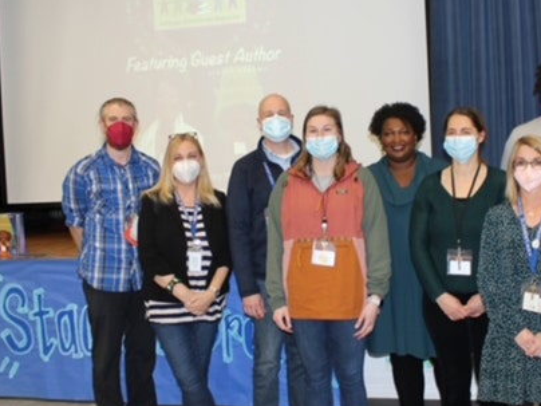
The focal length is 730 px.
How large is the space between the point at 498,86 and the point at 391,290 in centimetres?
183

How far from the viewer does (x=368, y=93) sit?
4.45 m

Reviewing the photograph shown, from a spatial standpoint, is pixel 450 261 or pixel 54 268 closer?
pixel 450 261

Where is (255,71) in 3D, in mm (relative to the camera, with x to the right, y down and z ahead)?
(-98, -839, 4676)

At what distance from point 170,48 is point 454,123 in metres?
2.78

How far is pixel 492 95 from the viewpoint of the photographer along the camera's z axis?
4062 millimetres

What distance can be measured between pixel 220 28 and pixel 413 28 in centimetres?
125

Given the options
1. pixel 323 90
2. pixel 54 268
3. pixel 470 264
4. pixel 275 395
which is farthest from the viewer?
pixel 323 90

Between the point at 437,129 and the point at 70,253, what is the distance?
2.22 meters

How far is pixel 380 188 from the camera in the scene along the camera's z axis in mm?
2782

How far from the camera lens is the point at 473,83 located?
4.09 metres

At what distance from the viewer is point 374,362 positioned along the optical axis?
3.55 meters

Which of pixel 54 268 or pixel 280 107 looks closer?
pixel 280 107

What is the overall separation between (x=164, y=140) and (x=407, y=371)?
269 centimetres

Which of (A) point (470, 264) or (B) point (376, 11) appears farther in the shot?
(B) point (376, 11)

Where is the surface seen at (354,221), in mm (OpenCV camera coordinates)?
(291, 65, 2528)

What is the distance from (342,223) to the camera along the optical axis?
2.53 m

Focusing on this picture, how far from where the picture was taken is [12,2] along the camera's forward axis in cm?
536

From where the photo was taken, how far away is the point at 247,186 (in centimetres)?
279

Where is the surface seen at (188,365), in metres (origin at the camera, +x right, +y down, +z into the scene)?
(-0.31, 0.61, 2.76)

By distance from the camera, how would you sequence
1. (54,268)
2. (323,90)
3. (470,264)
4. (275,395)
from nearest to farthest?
(470,264) < (275,395) < (54,268) < (323,90)

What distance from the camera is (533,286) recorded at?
225cm

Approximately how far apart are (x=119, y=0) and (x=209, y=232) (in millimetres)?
2763
